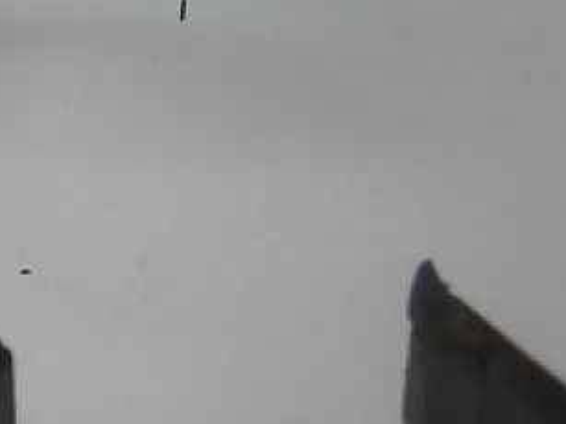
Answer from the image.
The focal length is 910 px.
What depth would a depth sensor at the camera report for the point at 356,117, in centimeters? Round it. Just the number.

38

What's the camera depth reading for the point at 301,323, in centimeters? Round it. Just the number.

34

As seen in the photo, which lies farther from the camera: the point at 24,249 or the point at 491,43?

point at 491,43

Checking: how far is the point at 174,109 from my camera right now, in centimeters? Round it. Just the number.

36

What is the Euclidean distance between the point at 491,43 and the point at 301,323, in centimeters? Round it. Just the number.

16

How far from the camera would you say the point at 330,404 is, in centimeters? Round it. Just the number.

33

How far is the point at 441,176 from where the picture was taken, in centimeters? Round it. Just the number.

37

